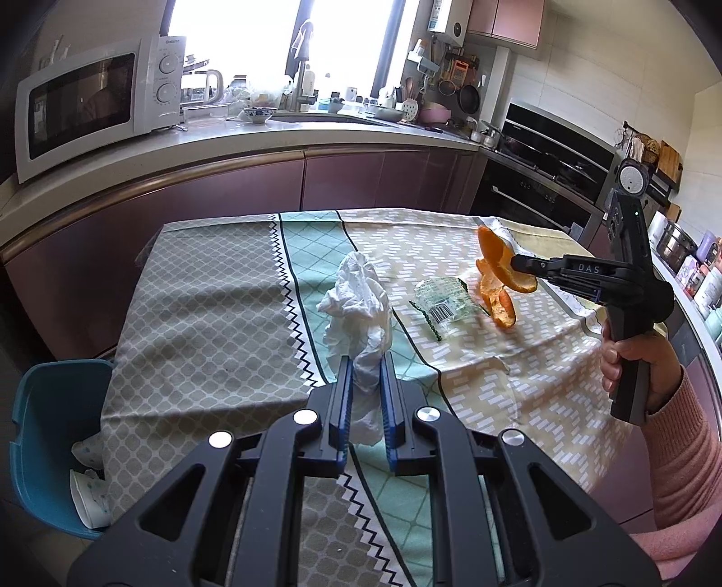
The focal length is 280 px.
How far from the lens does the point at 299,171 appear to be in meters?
0.621

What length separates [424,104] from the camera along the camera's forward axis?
160.6cm

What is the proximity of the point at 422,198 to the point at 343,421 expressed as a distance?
1.286m

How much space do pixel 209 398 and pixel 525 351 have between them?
28.6cm

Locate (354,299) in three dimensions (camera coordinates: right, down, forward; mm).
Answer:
(-4, 3, 132)

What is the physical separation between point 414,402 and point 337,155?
0.730m

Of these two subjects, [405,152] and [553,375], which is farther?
[405,152]

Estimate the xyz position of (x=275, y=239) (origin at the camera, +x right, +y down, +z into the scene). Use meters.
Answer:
(-0.106, -0.063, 0.317)

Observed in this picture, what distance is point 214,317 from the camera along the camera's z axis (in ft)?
0.681

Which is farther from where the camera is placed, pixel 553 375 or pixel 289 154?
pixel 289 154

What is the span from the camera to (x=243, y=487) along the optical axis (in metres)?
0.059

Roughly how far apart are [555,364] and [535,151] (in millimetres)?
1772

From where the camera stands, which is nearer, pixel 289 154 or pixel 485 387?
pixel 485 387

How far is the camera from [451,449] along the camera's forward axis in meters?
0.064

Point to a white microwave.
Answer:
[90, 102]

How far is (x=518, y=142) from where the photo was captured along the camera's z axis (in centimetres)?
144.8

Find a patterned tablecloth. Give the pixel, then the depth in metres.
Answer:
(217,316), 0.210 metres

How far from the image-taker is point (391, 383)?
98 millimetres

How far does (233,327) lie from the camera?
20.6cm

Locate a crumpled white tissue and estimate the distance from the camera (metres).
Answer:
(359,307), 0.128 metres
